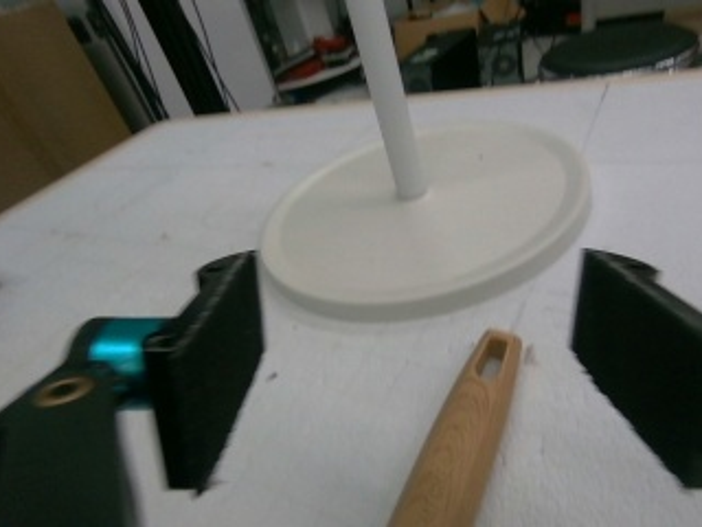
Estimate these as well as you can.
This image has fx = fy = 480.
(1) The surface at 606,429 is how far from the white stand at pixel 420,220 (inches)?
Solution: 6.1 inches
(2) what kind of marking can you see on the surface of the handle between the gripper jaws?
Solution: it has a wood grain pattern running along it.
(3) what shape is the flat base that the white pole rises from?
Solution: round, like a disc
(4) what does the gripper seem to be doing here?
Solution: it looks like it's lining up to grab the utensil handle lying on the table.
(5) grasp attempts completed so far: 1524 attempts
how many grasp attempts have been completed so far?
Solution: 1524 attempts
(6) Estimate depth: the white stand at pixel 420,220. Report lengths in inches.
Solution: 11.2 inches
